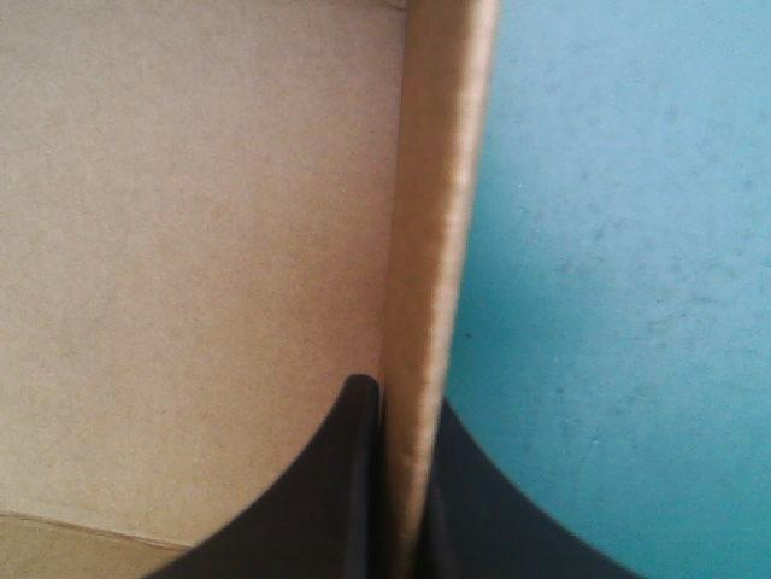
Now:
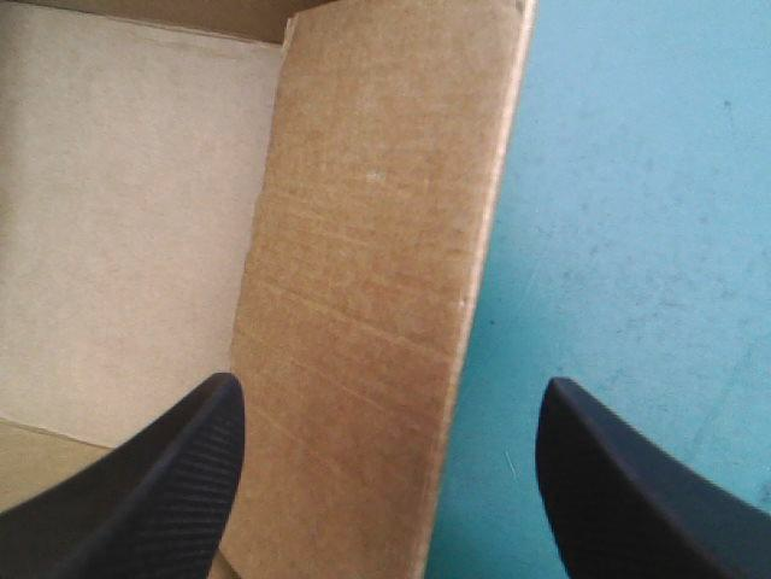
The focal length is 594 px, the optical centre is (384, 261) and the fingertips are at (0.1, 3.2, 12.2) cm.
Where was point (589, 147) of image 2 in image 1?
[588, 93]
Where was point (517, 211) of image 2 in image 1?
[494, 187]
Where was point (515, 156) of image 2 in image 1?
[491, 113]
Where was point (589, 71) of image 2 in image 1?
out of view
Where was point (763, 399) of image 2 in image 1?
out of view
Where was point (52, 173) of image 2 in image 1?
out of view
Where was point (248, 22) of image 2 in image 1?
out of view
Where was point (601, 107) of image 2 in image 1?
[603, 35]
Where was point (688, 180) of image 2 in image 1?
[726, 129]
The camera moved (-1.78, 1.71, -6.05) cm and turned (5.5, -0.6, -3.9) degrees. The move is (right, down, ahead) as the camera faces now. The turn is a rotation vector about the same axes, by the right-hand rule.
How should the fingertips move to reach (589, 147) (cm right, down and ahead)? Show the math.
Match in image 1: (588, 93)
Lens distortion: small
Without the rotation = (588, 93) rotated by (-5.5, 0.6, 3.9) degrees = (599, 167)
Shift in y = 167 - 147 = 20 px
Pixels from centre = 167 - 261 = -94 px
Depth = (focal length · move down - pixels from centre · move ahead) / shift = (594 · 1.71 - (-94) · (-6.05)) / 20 = (1015.74 - 568.7) / 20 = 447.04 / 20 = 22.4 cm
Right of the camera = (x - centre x) · depth / focal length = (589 - 384) · 22.4 / 594 = 7.7 cm
Down from the camera = (y - centre y) · depth / focal length = (147 - 261) · 22.4 / 594 = -4.3 cm
From the fingertips = (right, down, depth) - fingertips = (7.7, -4.3, 22.4) - (0.1, 3.2, 12.2) = (7.6, -7.5, 10.2) cm
If I closed now, would that point be between the fingertips? no
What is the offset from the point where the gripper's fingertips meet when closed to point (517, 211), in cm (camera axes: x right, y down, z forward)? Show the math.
Match in image 1: (494, 187)
Lens distortion: small
Without the rotation = (494, 187) rotated by (-5.5, 0.6, 3.9) degrees = (503, 252)
Shift in y = 252 - 211 = 41 px
Pixels from centre = 252 - 261 = -9 px
Depth = (focal length · move down - pixels from centre · move ahead) / shift = (594 · 1.71 - (-9) · (-6.05)) / 41 = (1015.74 - 54.45) / 41 = 961.29 / 41 = 23.4 cm
Right of the camera = (x - centre x) · depth / focal length = (517 - 384) · 23.4 / 594 = 5.2 cm
Down from the camera = (y - centre y) · depth / focal length = (211 - 261) · 23.4 / 594 = -2.0 cm
From the fingertips = (right, down, depth) - fingertips = (5.2, -2.0, 23.4) - (0.1, 3.2, 12.2) = (5.1, -5.2, 11.2) cm
If I closed now, would that point be between the fingertips? no
